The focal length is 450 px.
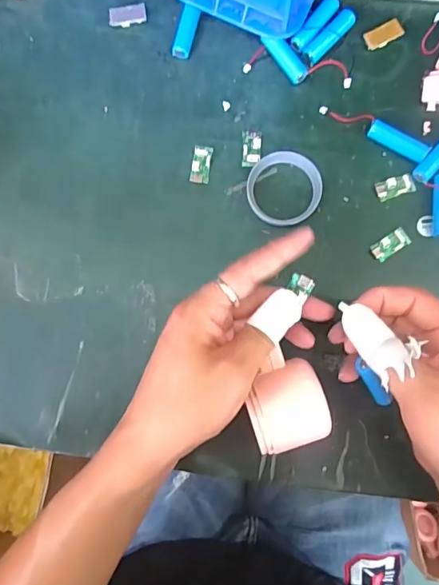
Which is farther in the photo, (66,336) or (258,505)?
(258,505)

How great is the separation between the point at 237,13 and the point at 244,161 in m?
0.116

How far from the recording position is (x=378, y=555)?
431 mm

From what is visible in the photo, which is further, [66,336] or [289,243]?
[66,336]

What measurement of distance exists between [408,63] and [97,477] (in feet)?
1.259

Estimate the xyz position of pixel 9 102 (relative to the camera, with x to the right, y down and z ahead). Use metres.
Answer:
(-0.174, -0.158, 0.382)

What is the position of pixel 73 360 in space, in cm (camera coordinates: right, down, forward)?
(-11.5, 5.4, 36.0)

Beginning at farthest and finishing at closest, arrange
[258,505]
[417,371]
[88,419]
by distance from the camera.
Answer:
[258,505] → [88,419] → [417,371]

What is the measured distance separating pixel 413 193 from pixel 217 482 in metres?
0.341

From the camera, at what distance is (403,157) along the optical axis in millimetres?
361

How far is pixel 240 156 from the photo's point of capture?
0.371 metres

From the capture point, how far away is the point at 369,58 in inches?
14.71

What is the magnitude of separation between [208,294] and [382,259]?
0.536ft

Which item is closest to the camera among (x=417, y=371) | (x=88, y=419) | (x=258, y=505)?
(x=417, y=371)

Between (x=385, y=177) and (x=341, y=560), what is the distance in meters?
0.358

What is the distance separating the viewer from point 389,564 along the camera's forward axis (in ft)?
1.450

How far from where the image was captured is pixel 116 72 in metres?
0.380

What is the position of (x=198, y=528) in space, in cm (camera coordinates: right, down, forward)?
(-2.1, 23.8, 45.5)

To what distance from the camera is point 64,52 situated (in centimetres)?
38.0

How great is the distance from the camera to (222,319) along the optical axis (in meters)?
0.272

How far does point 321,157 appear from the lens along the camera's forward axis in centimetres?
36.7

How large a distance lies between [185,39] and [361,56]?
14.5 cm

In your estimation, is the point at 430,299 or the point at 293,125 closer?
the point at 430,299
